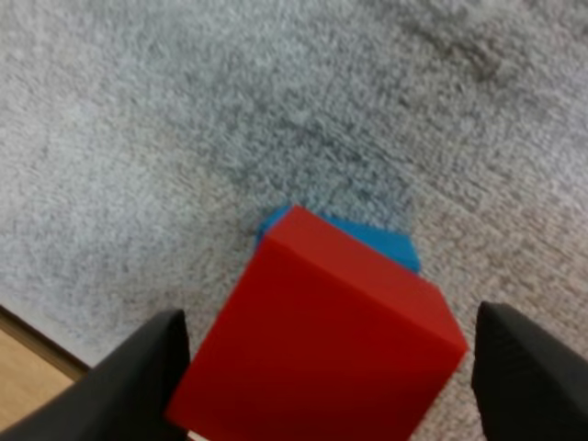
> i need the depth for the blue cube near [382, 243]
A: 64 millimetres
B: 155 millimetres
C: 99 millimetres
B: 155 millimetres
> i need the depth for the surface at [130, 289]
A: 180 millimetres
B: 90 millimetres
A: 180 millimetres
> i need the depth for the surface at [387, 69]
A: 158 millimetres
B: 62 millimetres
C: 39 millimetres
D: 99 millimetres
A: 158 millimetres
> i need the depth for the surface at [572, 339]
A: 165 millimetres
B: 106 millimetres
C: 259 millimetres
A: 165 millimetres
> i need the depth for the surface at [510, 74]
A: 296 millimetres
B: 154 millimetres
B: 154 millimetres
